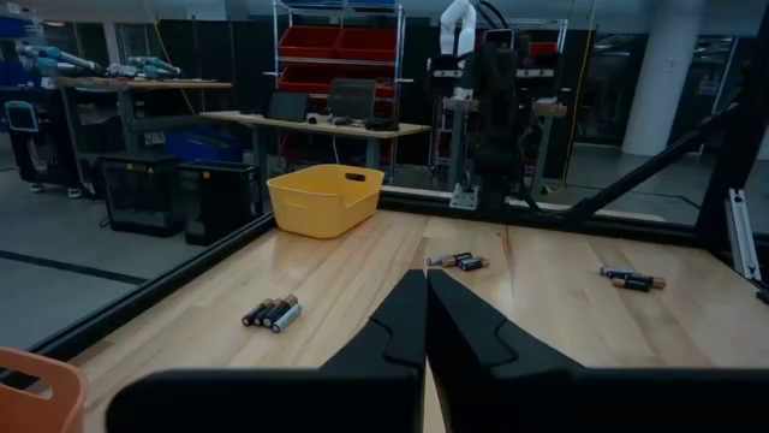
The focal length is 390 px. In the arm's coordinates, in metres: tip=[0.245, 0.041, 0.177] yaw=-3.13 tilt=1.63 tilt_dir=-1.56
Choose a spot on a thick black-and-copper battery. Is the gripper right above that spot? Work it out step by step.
Thick black-and-copper battery: pixel (290, 301)
Where the gripper would land: below the image
Error right in the image ≈ -0.105 m
Error up in the image ≈ 0.279 m
Image right, in the arm's axes = (cos(yaw), sin(yaw)) = (cos(-3.13), sin(-3.13)) = (-1.000, -0.012)
Image up, in the arm's axes = (-sin(yaw), cos(yaw)) = (0.012, -1.000)
Move = error right × image right + error up × image up = -0.105 × (-1.000, -0.012) + 0.279 × (0.012, -1.000) = (0.108, -0.278) m
New position = tip + move = (0.245, 0.041) + (0.108, -0.278) = (0.353, -0.237) m
Length of the move = √(0.108² + (-0.278)²) = 0.298 m
Lined up (within 0.02 m)? 0.298 ≥ 0.02, so no
